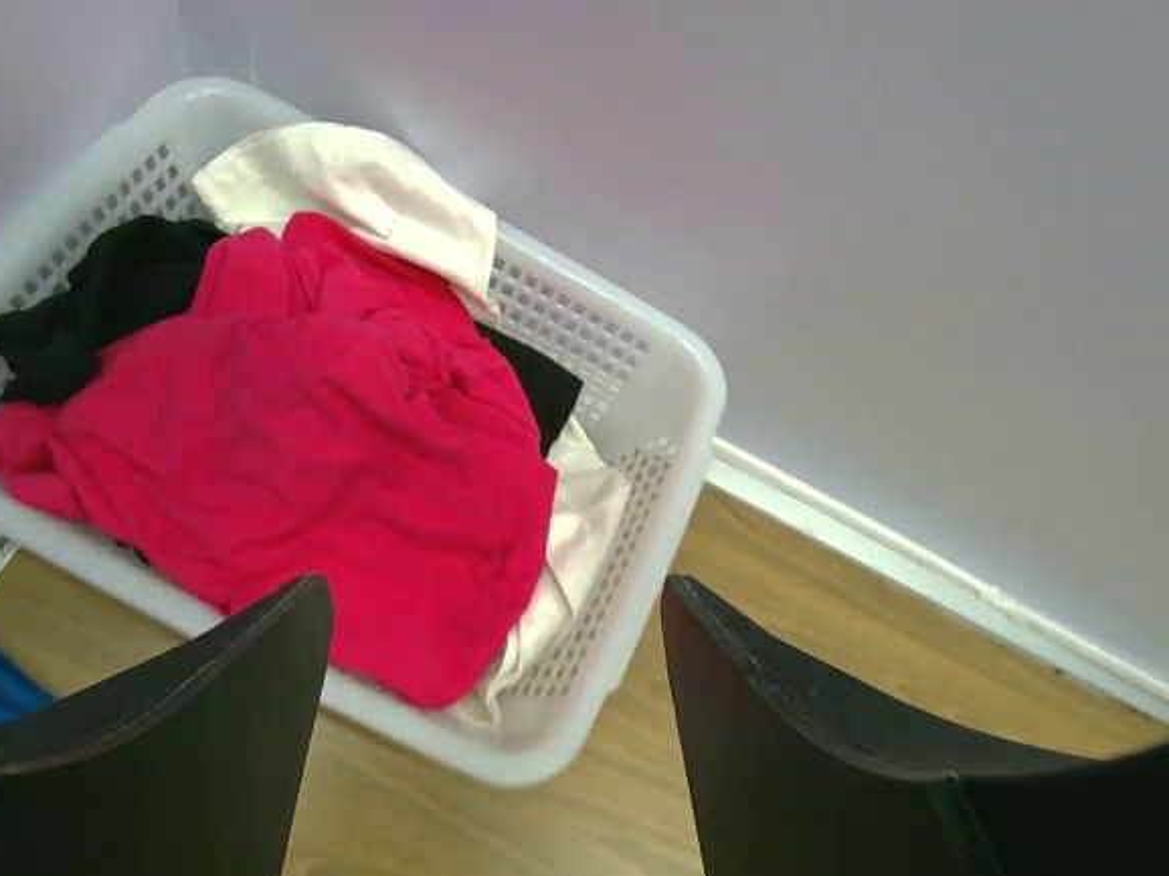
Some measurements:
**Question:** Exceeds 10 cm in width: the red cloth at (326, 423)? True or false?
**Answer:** true

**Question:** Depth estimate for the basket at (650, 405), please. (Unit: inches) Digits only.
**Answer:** 18.4

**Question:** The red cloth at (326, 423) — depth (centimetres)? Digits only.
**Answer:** 34.5

